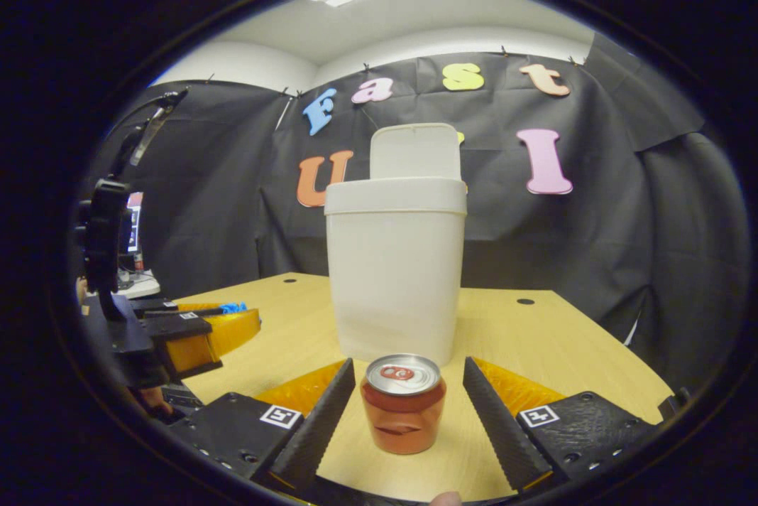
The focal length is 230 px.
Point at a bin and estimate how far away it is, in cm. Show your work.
Location: (394, 277)
Edge pixels: (326, 245), (463, 245)
Size in pixels = 463 − 326 = 137 px
Physical size ≈ 18.5 cm
Distance from the camera = focal length × physical size ÷ size in pixels = 230 × 18.5 ÷ 137 = 31.1 cm
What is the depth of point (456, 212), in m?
0.270
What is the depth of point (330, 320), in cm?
48.3
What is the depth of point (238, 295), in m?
0.607
